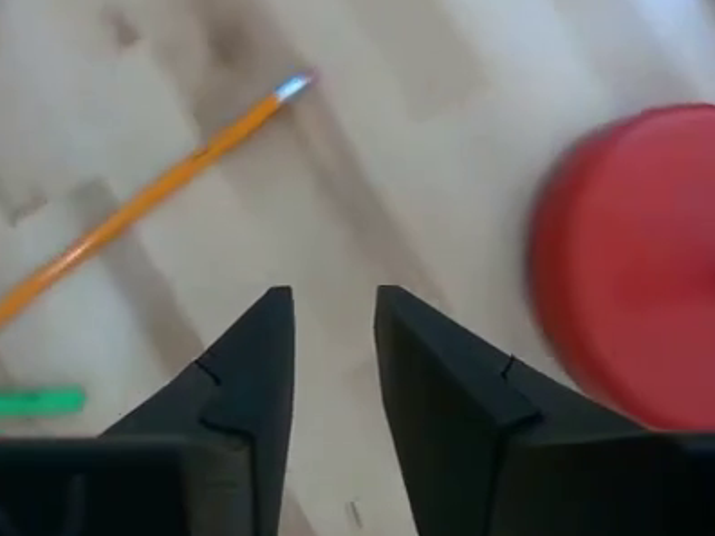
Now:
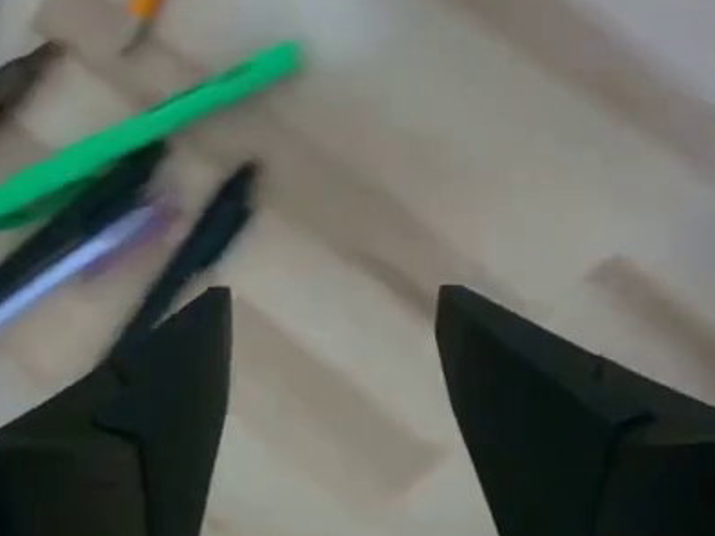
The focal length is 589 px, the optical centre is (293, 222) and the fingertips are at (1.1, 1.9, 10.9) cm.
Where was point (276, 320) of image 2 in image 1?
out of view
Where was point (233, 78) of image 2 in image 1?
[28, 402]
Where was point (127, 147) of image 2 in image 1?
out of view
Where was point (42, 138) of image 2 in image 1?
out of view
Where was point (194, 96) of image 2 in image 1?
out of view
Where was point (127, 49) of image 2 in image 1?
out of view
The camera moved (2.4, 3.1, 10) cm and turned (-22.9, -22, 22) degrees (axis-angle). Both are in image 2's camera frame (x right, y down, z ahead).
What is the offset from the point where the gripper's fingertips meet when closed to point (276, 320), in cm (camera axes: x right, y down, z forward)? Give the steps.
Same point in image 1: out of view, so can't triangulate
Depth by eye ≈ 21.0 cm
Right of the camera = (x - centre x) · depth / focal length = (276 - 293) · 21.0 / 589 = -0.6 cm
Down from the camera = (y - centre y) · depth / focal length = (320 - 222) · 21.0 / 589 = 3.5 cm
From the fingertips = (right, down, depth) - fingertips = (-0.6, 3.5, 21.0) - (1.1, 1.9, 10.9) = (-1.7, 1.6, 10.1) cm
Is that point where the fingertips would close? no
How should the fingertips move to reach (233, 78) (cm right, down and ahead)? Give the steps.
Same point in image 1: (28, 402)
Lens distortion: small
With the camera's turn undone = (28, 402) rotated by (22.9, 22, -22) degrees = (307, 194)
Disparity in y = 194 - 78 = 116 px
Pixels from centre = 194 - 222 = -28 px
Depth = (focal length · move down - pixels from centre · move ahead) / disparity = (589 · 3.1 - (-28) · 10) / 116 = (1825.9 - (-280)) / 116 = 2105.9 / 116 = 18.2 cm
Right of the camera = (x - centre x) · depth / focal length = (233 - 293) · 18.2 / 589 = -1.9 cm
Down from the camera = (y - centre y) · depth / focal length = (78 - 222) · 18.2 / 589 = -4.4 cm
From the fingertips = (right, down, depth) - fingertips = (-1.9, -4.4, 18.2) - (1.1, 1.9, 10.9) = (-3.0, -6.3, 7.3) cm
Is that point where the fingertips would close? no
